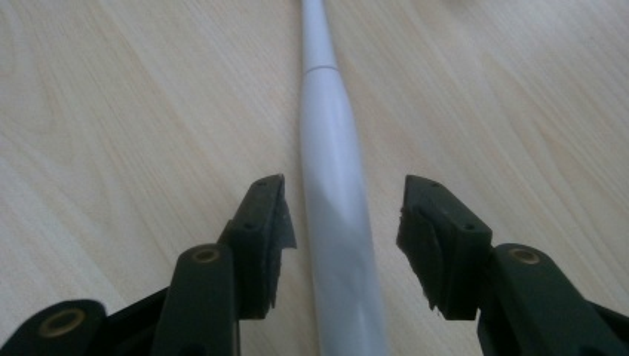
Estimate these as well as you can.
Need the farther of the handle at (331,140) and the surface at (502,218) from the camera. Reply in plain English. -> Comparing the handle at (331,140) with the surface at (502,218), the object at greater depth is the surface at (502,218).
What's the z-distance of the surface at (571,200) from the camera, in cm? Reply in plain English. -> From where the picture was taken, the surface at (571,200) is about 16.2 cm away.
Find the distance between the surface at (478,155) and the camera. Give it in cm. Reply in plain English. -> The surface at (478,155) lies at roughly 15.9 cm from the camera.
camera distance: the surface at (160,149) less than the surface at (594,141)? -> yes
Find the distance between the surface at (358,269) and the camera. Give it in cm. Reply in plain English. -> Measured from the camera, the surface at (358,269) is 12.4 cm away.
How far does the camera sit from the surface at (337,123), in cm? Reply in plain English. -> The camera's distance to the surface at (337,123) comes out to 13.6 cm.
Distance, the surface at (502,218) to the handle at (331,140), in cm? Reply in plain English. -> The handle at (331,140) lies at a distance from the surface at (502,218) of about 9.3 cm.
